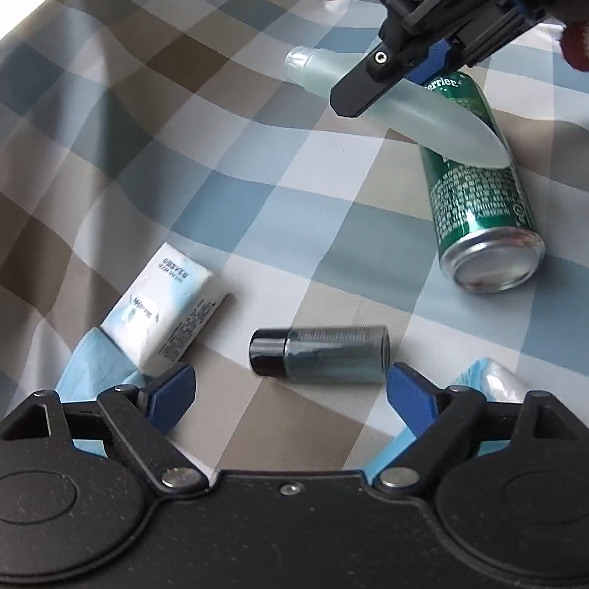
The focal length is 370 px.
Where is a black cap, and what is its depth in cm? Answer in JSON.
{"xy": [267, 342], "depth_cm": 18.7}
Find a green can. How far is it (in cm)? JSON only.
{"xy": [491, 248], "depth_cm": 14.4}
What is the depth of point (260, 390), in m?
0.20
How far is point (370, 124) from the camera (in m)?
0.26
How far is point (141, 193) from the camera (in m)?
0.27
